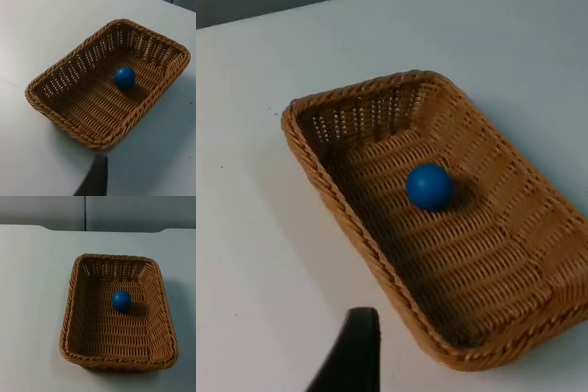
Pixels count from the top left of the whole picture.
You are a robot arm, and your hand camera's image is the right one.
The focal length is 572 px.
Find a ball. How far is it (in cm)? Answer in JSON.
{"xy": [427, 186], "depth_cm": 52.4}
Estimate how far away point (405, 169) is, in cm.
58.3
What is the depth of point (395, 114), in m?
0.60
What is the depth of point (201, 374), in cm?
42.7
